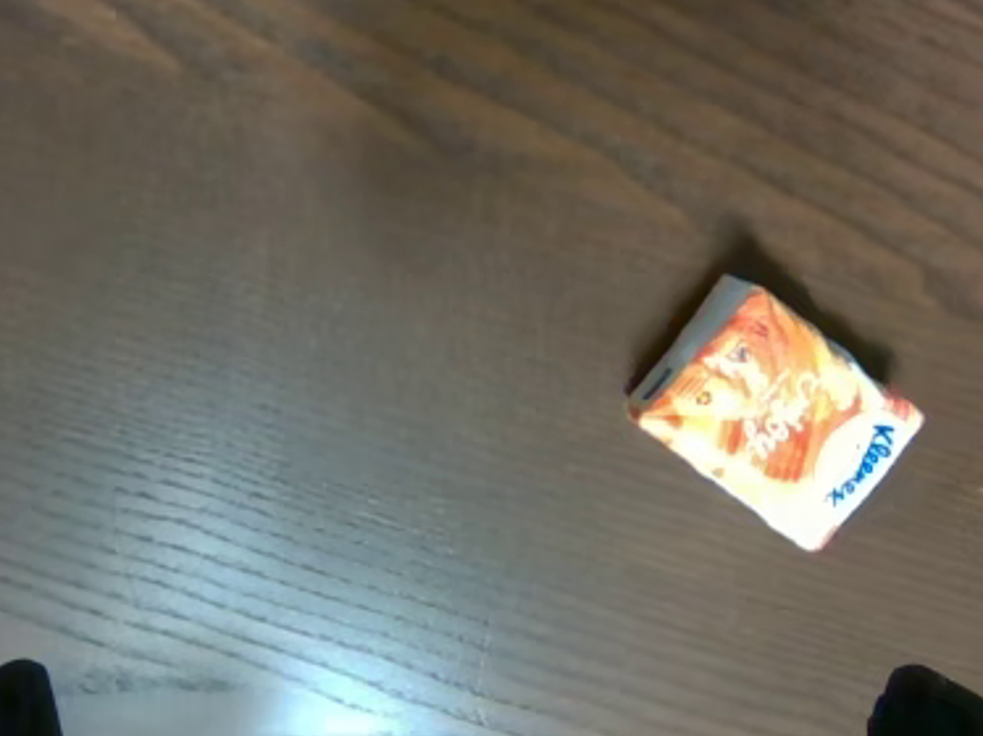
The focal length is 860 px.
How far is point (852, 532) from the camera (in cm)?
28.8
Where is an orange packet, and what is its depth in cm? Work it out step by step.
Pixel: (758, 400)
Edge pixels: (679, 340), (871, 487)
Size in pixels = √((871 - 679)² + (487 - 340)²) = 242 px
Real size ≈ 7.3 cm
Distance = focal length × real size / size in pixels = 860 × 7.3 / 242 = 25.9 cm
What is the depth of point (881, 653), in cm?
29.7
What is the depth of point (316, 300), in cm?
26.2
